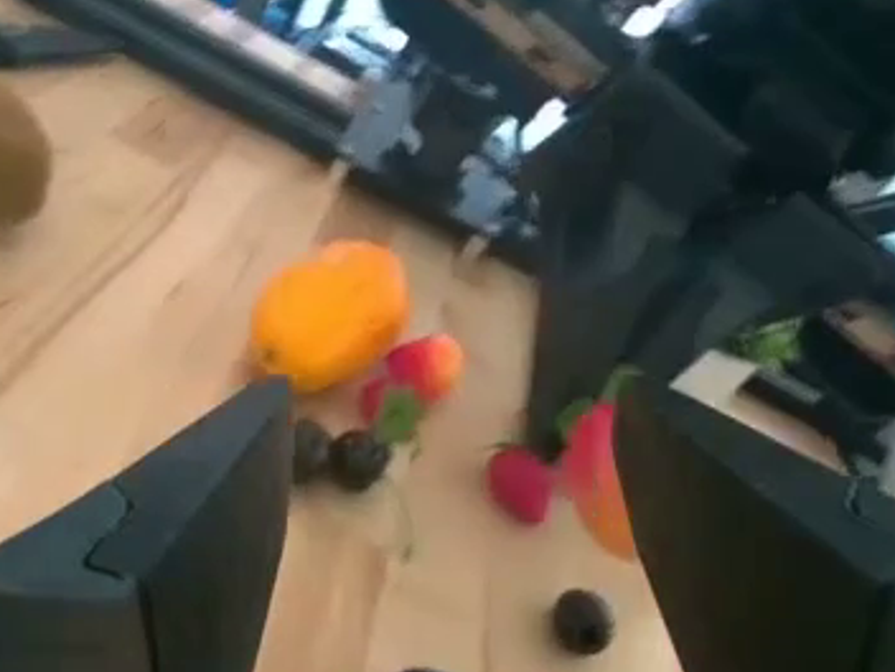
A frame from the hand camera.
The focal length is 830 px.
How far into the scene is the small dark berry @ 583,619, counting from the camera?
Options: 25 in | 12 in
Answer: 12 in
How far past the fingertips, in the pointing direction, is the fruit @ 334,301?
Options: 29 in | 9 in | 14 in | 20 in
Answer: 9 in
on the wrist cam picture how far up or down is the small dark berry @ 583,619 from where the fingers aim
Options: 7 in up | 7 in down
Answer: 7 in down
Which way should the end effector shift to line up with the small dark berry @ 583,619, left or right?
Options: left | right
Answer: right
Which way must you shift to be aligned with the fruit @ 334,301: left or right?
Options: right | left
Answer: left
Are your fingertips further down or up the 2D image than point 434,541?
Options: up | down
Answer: up
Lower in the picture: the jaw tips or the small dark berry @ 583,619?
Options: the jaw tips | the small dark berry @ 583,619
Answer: the small dark berry @ 583,619
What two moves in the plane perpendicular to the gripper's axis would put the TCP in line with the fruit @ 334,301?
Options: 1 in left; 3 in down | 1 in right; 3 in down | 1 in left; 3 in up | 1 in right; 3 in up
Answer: 1 in left; 3 in down
